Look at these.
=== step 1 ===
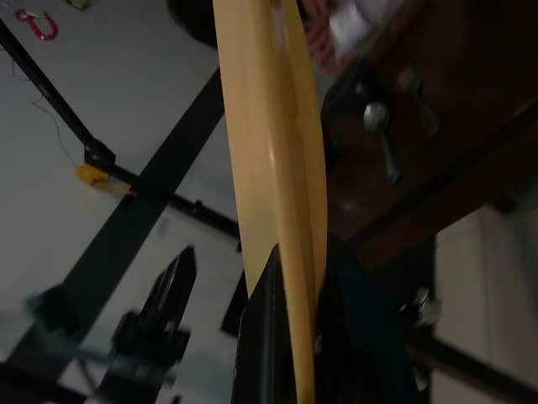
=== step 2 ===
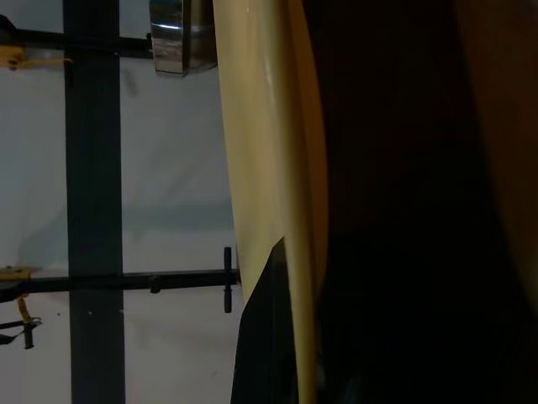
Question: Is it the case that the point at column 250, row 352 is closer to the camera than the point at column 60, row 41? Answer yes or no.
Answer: Yes.

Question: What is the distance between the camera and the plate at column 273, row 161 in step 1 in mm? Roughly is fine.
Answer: Approx. 61 millimetres.

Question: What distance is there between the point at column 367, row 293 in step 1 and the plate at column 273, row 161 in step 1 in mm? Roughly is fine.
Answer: Approx. 36 millimetres.

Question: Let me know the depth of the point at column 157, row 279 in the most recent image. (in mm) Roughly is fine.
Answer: Approx. 968 millimetres.

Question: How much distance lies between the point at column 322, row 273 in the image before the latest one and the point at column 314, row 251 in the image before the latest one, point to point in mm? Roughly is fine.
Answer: Approx. 8 millimetres.

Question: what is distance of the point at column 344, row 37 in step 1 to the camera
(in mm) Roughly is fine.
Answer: Approx. 575 millimetres.

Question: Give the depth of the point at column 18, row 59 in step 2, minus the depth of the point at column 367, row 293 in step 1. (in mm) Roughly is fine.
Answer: 845 millimetres.

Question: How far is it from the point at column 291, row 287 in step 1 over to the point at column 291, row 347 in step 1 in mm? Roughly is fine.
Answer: Approx. 12 millimetres.

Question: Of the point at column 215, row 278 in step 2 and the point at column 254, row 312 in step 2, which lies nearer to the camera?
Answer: The point at column 254, row 312 in step 2.

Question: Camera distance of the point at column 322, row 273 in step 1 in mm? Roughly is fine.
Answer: Approx. 76 millimetres.

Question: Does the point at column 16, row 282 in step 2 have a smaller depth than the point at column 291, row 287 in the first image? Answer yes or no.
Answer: No.

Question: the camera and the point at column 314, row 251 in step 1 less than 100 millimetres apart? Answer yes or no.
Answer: Yes.

